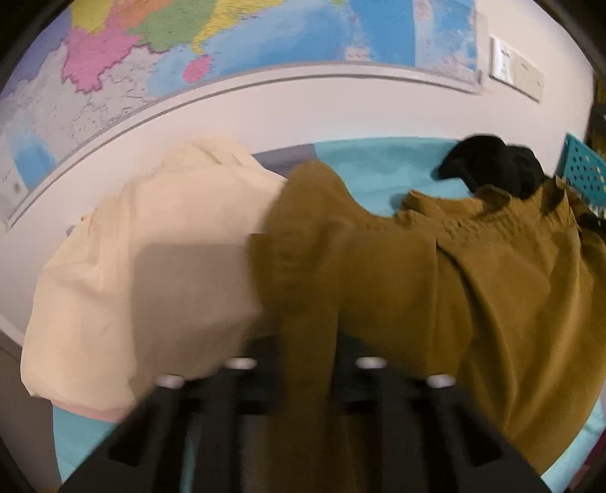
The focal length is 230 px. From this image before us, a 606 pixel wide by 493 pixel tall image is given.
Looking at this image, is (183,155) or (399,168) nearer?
(183,155)

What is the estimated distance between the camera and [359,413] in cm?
7.1

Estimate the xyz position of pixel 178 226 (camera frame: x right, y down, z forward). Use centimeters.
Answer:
(-8.5, -2.1, 14.1)

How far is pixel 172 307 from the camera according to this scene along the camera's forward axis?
119 millimetres

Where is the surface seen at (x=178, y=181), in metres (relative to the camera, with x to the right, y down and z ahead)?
(-0.101, -0.061, 0.161)

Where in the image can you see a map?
(227, 49)

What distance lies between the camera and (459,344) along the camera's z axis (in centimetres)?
10.6

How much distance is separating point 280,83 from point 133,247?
23.0cm

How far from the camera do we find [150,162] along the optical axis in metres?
0.237

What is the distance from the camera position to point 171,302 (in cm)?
12.0

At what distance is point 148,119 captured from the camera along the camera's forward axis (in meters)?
0.202

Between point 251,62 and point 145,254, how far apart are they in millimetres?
230

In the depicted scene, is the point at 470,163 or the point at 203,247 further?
the point at 470,163

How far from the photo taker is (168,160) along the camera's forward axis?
0.219 m

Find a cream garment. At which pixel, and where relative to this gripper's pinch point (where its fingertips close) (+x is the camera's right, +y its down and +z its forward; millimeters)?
(133,266), offset (-112, -30, -7)

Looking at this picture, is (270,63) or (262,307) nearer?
(262,307)

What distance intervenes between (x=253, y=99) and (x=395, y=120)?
191 mm

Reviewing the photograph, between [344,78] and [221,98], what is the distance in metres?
0.148

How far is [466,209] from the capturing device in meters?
0.223
